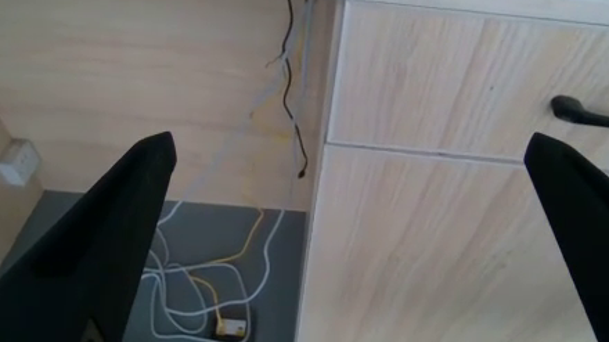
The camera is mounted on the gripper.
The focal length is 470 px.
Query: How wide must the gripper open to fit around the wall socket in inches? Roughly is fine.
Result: 3 inches
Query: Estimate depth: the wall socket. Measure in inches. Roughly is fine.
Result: 43 inches
